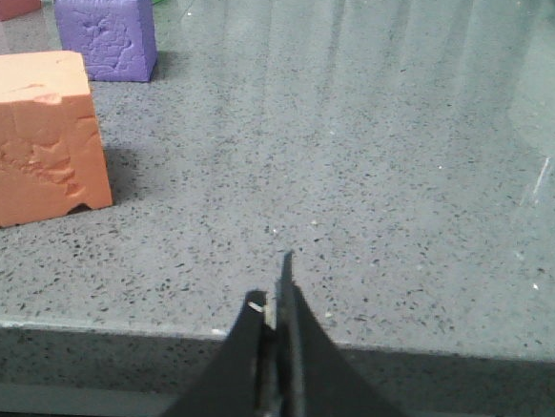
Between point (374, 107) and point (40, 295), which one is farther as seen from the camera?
point (374, 107)

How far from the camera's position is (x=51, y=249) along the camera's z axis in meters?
0.204

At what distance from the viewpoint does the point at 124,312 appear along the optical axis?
178 millimetres

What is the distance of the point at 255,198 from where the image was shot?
0.241m

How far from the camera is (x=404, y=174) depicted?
267mm

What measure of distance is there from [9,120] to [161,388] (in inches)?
4.85

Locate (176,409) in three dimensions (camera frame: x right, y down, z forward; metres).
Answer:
(-0.015, 0.029, 0.069)

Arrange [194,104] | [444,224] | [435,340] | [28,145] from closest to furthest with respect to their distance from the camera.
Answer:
[435,340]
[28,145]
[444,224]
[194,104]

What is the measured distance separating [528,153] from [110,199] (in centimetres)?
24.6

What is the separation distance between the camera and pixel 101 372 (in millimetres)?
182

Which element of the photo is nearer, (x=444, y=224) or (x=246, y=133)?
(x=444, y=224)

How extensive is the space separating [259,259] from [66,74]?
120 millimetres

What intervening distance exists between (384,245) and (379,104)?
15.9 cm

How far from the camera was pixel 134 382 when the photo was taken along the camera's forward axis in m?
0.184

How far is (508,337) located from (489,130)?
0.586 ft

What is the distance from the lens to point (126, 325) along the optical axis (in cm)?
17.4

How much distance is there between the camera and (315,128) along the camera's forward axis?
308 mm

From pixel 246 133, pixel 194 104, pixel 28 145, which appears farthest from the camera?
pixel 194 104

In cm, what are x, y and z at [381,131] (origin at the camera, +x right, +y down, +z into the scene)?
(6.8, -5.1, 30.9)

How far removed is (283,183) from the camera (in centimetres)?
25.4

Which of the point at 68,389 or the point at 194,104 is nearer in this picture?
the point at 68,389

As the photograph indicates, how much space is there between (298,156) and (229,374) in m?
0.209

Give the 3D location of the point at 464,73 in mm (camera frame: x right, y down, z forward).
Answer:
(159, -114, 402)
